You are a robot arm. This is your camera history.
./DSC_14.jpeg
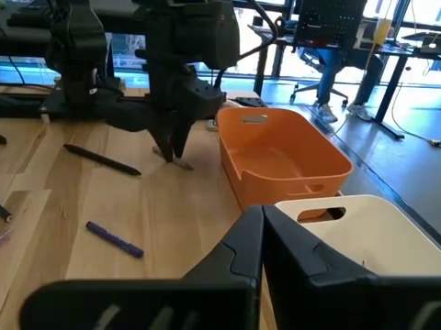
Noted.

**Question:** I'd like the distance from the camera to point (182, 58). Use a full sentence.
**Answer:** The estimated depth of point (182, 58) from the camera is 36.0 centimeters.

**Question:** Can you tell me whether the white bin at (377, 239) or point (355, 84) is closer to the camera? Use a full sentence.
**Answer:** Of the white bin at (377, 239) and point (355, 84), the one in front from the camera's view is the white bin at (377, 239).

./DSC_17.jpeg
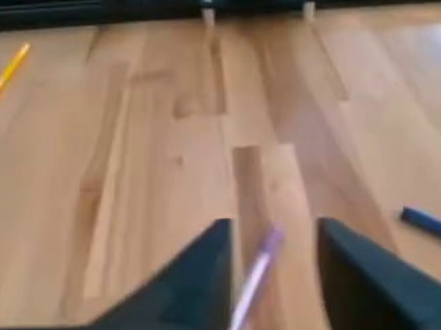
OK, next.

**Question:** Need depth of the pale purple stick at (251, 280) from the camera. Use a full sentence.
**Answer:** The camera's distance to the pale purple stick at (251, 280) comes out to 22.8 centimeters.

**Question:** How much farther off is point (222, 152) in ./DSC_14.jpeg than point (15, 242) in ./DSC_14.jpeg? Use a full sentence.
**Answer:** Point (222, 152) in ./DSC_14.jpeg is farther from the camera than point (15, 242) in ./DSC_14.jpeg by 14.6 centimeters.

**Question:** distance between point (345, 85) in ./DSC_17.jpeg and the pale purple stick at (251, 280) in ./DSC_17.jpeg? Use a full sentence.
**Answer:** The distance from point (345, 85) in ./DSC_17.jpeg to the pale purple stick at (251, 280) in ./DSC_17.jpeg is 20.5 centimeters.

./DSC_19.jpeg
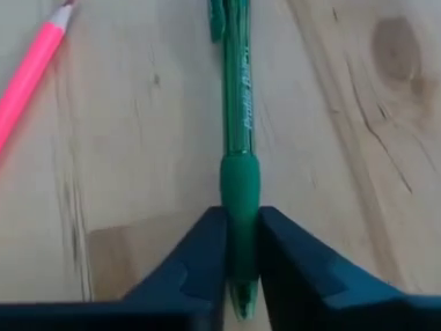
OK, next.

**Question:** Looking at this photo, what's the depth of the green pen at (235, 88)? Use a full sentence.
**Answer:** The depth of the green pen at (235, 88) is 10.8 centimeters.

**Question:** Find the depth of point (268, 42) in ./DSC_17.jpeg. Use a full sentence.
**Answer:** From the look of it, point (268, 42) in ./DSC_17.jpeg is 42.3 centimeters from the camera.

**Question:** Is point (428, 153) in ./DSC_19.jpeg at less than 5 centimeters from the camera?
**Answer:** No

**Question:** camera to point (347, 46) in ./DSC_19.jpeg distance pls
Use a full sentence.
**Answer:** The image puts point (347, 46) in ./DSC_19.jpeg at a depth of 12.1 centimeters.

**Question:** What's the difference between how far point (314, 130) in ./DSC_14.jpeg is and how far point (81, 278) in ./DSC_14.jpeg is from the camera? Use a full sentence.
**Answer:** Relative to point (81, 278) in ./DSC_14.jpeg, point (314, 130) in ./DSC_14.jpeg is further back by 16.4 centimeters.

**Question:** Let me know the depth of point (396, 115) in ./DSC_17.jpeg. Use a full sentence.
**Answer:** Point (396, 115) in ./DSC_17.jpeg appears at a camera distance of 32.9 centimeters.

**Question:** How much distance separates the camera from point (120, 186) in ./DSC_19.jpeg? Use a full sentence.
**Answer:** From where the picture was taken, point (120, 186) in ./DSC_19.jpeg is about 10.9 centimeters away.

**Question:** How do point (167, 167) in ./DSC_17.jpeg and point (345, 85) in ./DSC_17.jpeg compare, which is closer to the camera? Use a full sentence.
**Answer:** Comparing how far point (167, 167) in ./DSC_17.jpeg and point (345, 85) in ./DSC_17.jpeg are from the camera, the nearer is point (167, 167) in ./DSC_17.jpeg.

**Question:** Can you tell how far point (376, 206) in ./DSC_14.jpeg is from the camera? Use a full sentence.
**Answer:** The depth of point (376, 206) in ./DSC_14.jpeg is 30.5 centimeters.

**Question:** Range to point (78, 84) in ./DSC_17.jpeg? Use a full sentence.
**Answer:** Relative to the camera, point (78, 84) in ./DSC_17.jpeg sits at a depth of 38.7 centimeters.

